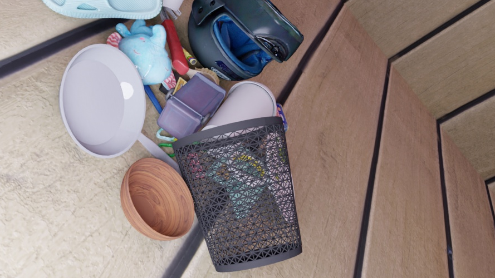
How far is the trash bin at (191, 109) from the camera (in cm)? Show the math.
Opposite edges: (212, 81), (166, 131)
True span parallel to the image plane ≈ 14.5 cm
Span in pixels = sqrt((212 - 166)^2 + (131 - 81)^2) = 68 px
Focal length ≈ 510 px
Depth = focal length * true span / span in pixels = 510 * 14.5 / 68 = 108.8 cm
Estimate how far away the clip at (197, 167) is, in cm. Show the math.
Opposite edges: (189, 153), (201, 178)
True span parallel to the image plane ≈ 5.9 cm
Span in pixels = sqrt((201 - 189)^2 + (178 - 153)^2) = 28 px
Depth = focal length * true span / span in pixels = 510 * 5.9 / 28 = 107.5 cm
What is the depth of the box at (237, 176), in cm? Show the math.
Opposite edges: (208, 150), (249, 212)
True span parallel to the image plane ≈ 16.8 cm
Span in pixels = sqrt((249 - 208)^2 + (212 - 150)^2) = 74 px
Depth = focal length * true span / span in pixels = 510 * 16.8 / 74 = 115.8 cm
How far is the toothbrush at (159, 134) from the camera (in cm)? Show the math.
Opposite edges: (152, 90), (168, 156)
True span parallel to the image plane ≈ 14.4 cm
Span in pixels = sqrt((168 - 152)^2 + (156 - 90)^2) = 68 px
Depth = focal length * true span / span in pixels = 510 * 14.4 / 68 = 108.0 cm
